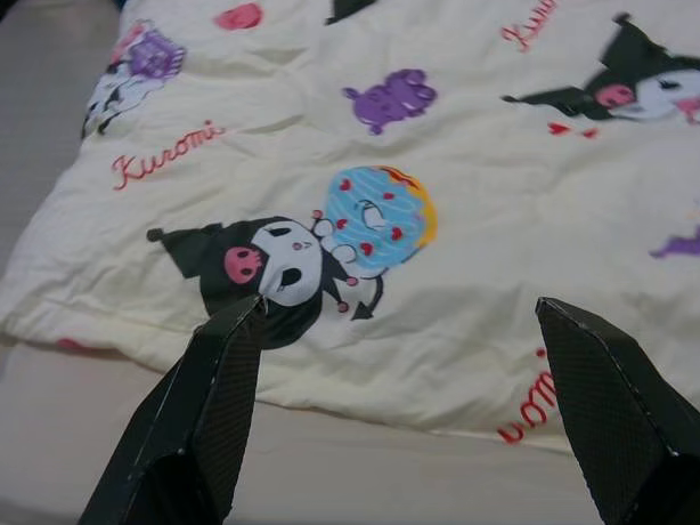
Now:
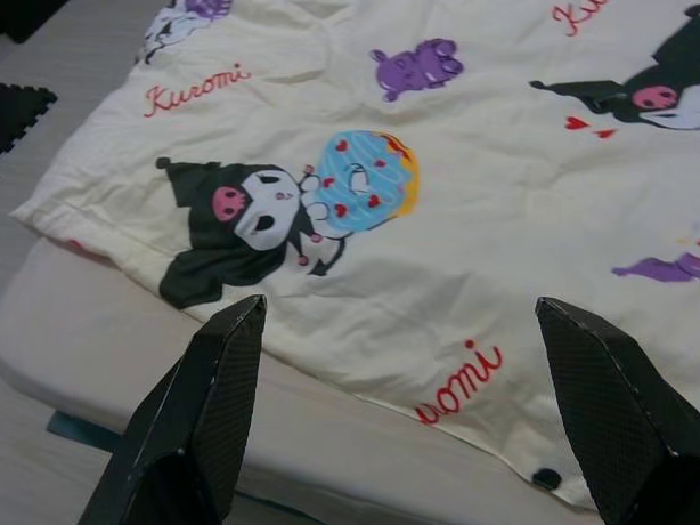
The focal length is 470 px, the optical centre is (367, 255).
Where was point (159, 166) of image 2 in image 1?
[151, 238]
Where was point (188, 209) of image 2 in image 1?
[198, 278]
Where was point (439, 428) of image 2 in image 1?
[527, 444]
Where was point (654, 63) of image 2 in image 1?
[604, 67]
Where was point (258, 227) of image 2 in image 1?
[284, 282]
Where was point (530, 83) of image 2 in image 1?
[502, 99]
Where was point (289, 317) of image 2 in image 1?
[341, 368]
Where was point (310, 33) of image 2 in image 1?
[275, 81]
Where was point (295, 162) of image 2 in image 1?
[301, 209]
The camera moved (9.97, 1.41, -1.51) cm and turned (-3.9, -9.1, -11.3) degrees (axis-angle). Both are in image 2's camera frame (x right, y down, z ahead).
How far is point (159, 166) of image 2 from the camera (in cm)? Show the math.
Same point in image 1: (151, 238)
Lens distortion: small
Corrected for the turn = (151, 238) rotated by (3.9, 9.1, 11.3) degrees = (244, 175)
Shift in x = 244 - 159 = 85 px
Pixels from centre = 244 - 367 = -123 px
Depth = (focal length * move right - pixels from centre * move ahead) / shift = (470 * 9.97 - (-123) * (-1.51)) / 85 = (4685.9 - 185.73) / 85 = 4500.17 / 85 = 52.9 cm
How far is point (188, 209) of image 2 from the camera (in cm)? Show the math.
Same point in image 1: (198, 278)
Lens distortion: small
Corrected for the turn = (198, 278) rotated by (3.9, 9.1, 11.3) degrees = (280, 221)
Shift in x = 280 - 188 = 92 px
Pixels from centre = 280 - 367 = -87 px
Depth = (focal length * move right - pixels from centre * move ahead) / shift = (470 * 9.97 - (-87) * (-1.51)) / 92 = (4685.9 - 131.37) / 92 = 4554.53 / 92 = 49.5 cm
